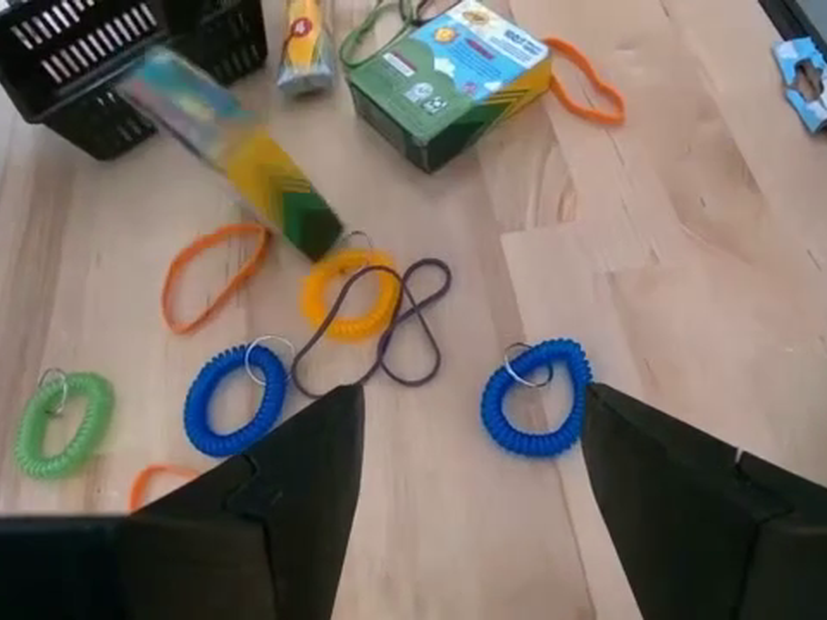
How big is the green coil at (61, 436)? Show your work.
Real size ≈ 5.2 cm
Opposite edges: (51, 478), (77, 373)
Size in pixels = √((77 − 51)² + (478 − 373)²) = 108 px
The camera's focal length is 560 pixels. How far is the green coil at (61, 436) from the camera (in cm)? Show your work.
Distance from the camera = focal length × real size ÷ size in pixels = 560 × 5.2 ÷ 108 = 27.0 cm
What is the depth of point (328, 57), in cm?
34.4
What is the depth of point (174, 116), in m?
0.228
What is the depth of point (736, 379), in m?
0.248
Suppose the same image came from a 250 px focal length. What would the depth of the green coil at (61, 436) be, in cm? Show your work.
Distance from the camera = focal length × real size ÷ size in pixels = 250 × 5.2 ÷ 108 = 12.0 cm
